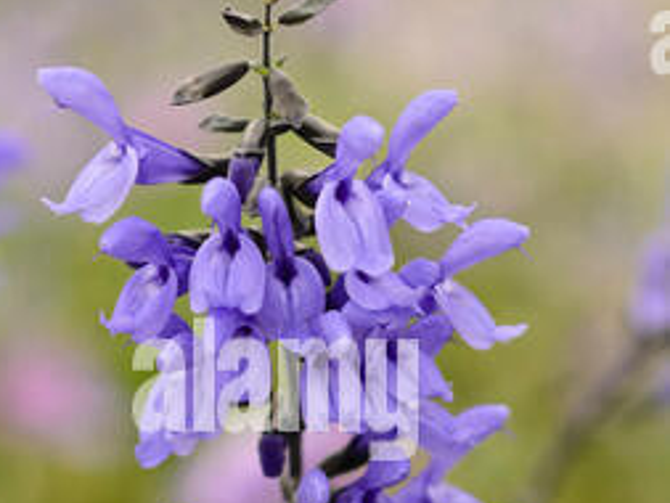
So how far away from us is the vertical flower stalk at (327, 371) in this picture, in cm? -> about 27.2 cm
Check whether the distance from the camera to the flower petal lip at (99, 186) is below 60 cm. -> yes
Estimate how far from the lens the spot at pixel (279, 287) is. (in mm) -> about 274 mm
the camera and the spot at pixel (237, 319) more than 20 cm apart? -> yes
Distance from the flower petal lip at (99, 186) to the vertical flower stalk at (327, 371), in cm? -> about 3.9 cm
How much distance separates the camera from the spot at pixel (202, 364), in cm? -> about 27.6 cm
